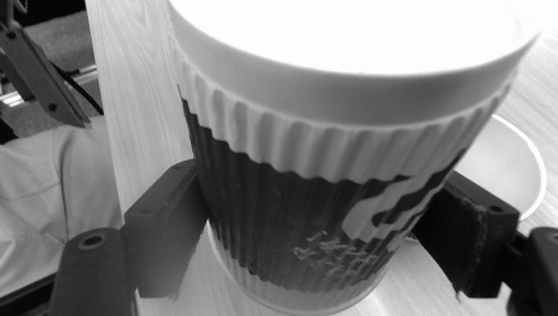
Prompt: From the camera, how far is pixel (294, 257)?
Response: 0.068m

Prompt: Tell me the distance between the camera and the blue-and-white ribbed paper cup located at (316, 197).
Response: 0.054m

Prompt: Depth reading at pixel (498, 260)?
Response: 0.071m

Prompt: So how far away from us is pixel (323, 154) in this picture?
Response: 0.047m

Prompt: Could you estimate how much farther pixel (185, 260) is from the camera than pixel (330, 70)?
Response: 0.040m

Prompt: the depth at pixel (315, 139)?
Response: 0.045m

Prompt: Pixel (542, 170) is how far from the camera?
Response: 0.156m

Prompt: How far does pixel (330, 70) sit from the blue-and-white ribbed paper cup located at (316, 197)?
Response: 0.025m

